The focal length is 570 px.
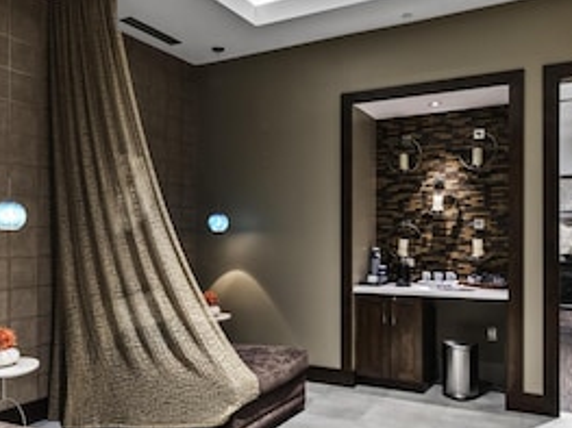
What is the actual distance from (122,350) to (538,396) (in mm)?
3038

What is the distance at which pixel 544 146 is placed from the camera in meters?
4.46

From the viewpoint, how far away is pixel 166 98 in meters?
5.45

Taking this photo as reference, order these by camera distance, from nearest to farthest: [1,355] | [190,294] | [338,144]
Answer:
[1,355], [190,294], [338,144]

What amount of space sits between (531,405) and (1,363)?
12.1ft

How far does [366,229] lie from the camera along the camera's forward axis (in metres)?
5.54

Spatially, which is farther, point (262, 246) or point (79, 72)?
point (262, 246)

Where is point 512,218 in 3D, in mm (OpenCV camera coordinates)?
(1655, 50, 4496)

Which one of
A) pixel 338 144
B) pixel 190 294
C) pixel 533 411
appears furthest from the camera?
pixel 338 144

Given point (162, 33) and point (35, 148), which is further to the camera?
point (162, 33)

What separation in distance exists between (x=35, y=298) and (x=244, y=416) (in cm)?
172

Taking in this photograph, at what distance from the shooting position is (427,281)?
5.70 meters

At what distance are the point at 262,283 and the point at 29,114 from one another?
260cm

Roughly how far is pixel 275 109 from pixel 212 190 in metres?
1.01

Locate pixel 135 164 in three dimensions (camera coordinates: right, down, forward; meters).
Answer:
(-0.99, -0.32, 3.66)

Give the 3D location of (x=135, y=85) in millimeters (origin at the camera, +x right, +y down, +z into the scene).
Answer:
(-1361, -1134, 5050)

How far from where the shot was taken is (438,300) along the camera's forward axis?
5.54 m

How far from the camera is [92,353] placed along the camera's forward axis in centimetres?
372

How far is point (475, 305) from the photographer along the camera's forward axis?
213 inches

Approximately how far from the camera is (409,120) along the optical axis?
6.01m

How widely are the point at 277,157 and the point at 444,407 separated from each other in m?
2.61

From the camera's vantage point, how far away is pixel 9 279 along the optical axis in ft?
12.2
